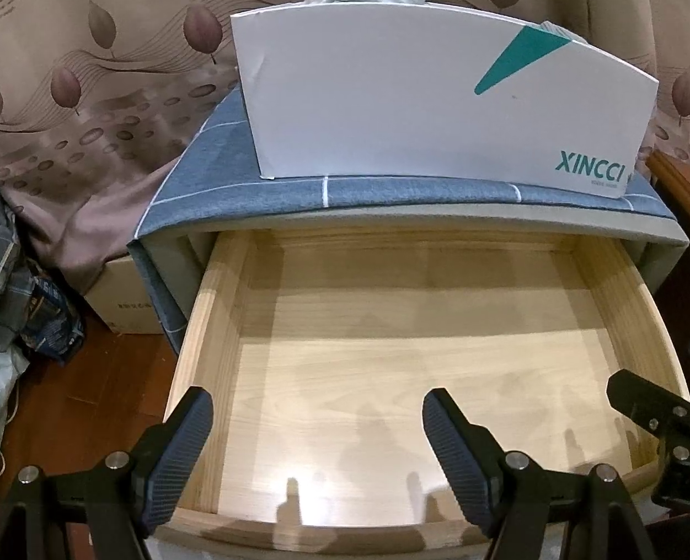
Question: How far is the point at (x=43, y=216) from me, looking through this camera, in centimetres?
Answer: 50.9 cm

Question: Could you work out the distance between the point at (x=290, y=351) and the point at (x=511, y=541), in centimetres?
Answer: 25.5 cm

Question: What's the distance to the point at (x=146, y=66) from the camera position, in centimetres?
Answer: 37.5 cm

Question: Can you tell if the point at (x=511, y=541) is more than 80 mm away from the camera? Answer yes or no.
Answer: No

